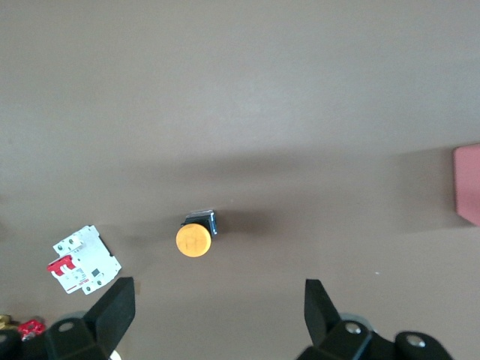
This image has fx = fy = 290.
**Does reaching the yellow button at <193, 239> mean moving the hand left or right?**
Left.

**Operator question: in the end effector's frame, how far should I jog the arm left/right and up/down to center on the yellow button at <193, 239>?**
Left 4.1 cm, then down 2.4 cm.

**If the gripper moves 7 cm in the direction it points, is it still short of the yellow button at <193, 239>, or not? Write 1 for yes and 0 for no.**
1

